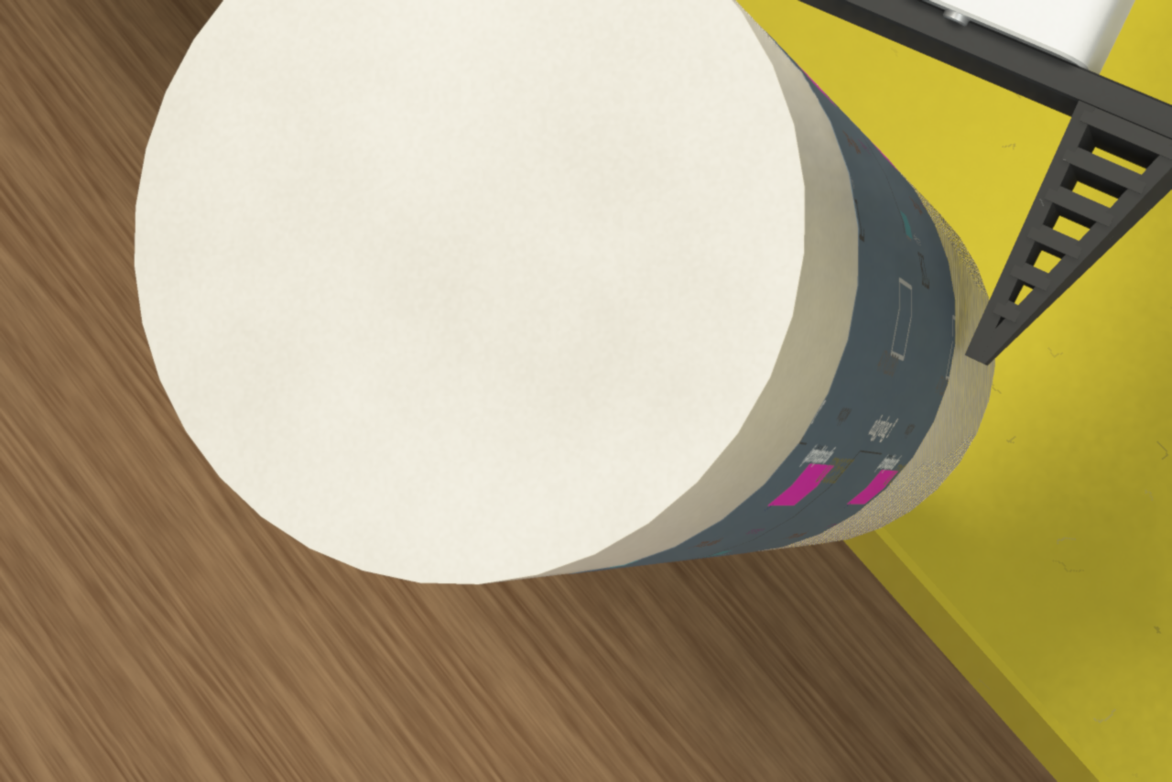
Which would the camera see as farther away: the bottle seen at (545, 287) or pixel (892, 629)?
pixel (892, 629)
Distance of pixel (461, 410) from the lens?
1 foot
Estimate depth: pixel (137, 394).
5 feet
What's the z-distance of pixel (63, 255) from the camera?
5 feet
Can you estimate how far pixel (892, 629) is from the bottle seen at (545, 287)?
4 feet
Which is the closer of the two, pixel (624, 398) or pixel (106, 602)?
pixel (624, 398)
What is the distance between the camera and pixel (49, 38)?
5 feet
